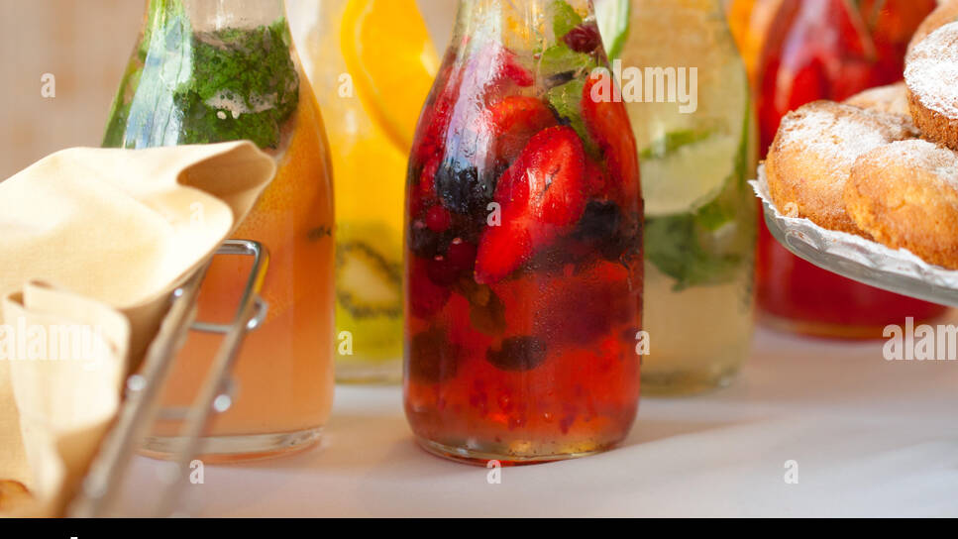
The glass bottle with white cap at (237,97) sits 92 centimetres from the camera.
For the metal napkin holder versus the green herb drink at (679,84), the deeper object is the green herb drink.
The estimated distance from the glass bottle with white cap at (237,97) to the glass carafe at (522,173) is 12 centimetres.
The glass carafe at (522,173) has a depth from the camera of 91 centimetres.
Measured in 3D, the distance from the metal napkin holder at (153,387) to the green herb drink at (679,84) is 33 centimetres.
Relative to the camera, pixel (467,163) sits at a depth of 91 centimetres.
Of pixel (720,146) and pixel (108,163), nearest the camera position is pixel (108,163).
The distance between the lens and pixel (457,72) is 93 centimetres.
